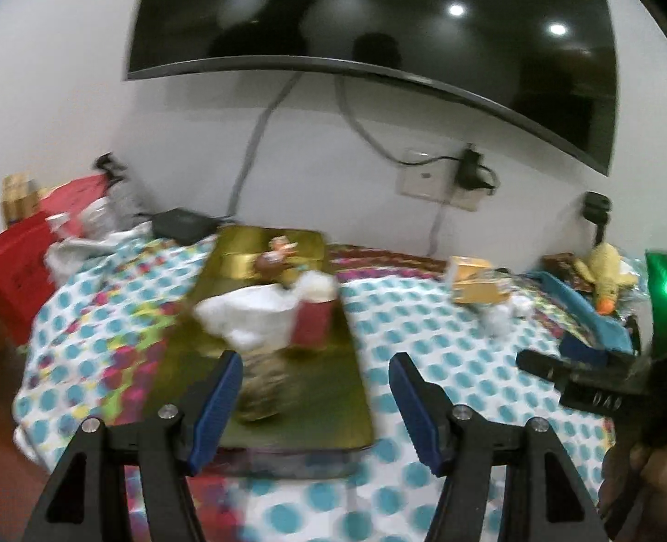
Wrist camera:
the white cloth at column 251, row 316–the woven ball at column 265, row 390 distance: 6.8 cm.
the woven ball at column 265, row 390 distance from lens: 18.1 cm.
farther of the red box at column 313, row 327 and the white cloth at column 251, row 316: The red box.
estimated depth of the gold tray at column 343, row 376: 25.7 cm.
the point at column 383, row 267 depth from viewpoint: 48.5 cm.
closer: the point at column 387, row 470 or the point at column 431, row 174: The point at column 387, row 470.
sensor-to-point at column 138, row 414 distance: 17.3 cm.
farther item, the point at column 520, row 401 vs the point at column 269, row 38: The point at column 269, row 38.
